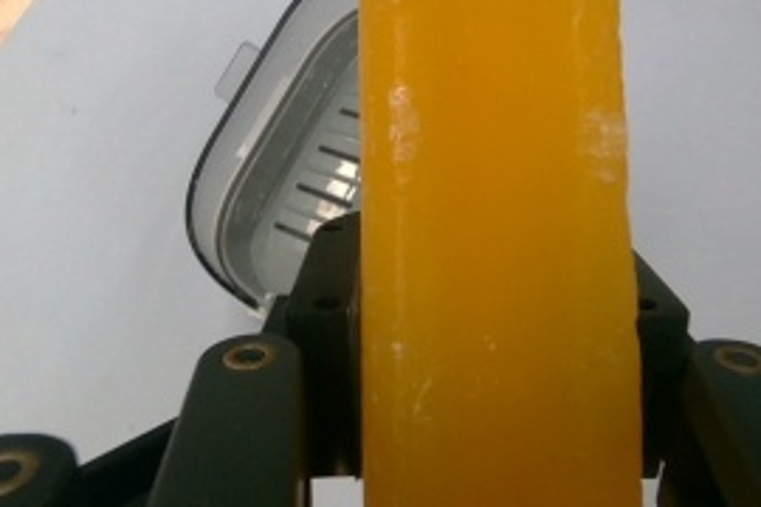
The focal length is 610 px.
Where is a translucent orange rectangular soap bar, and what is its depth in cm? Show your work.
Pixel: (500, 347)
Edge pixels: (364, 280), (632, 276)
Span in the image = sqrt((632 - 364)^2 + (280 - 276)^2) = 268 px
Actual span ≈ 3.3 cm
Depth = focal length * actual span / span in the image = 610 * 3.3 / 268 = 7.5 cm
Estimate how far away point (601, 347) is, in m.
0.075
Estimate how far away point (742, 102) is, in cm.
24.2
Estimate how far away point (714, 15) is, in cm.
25.2
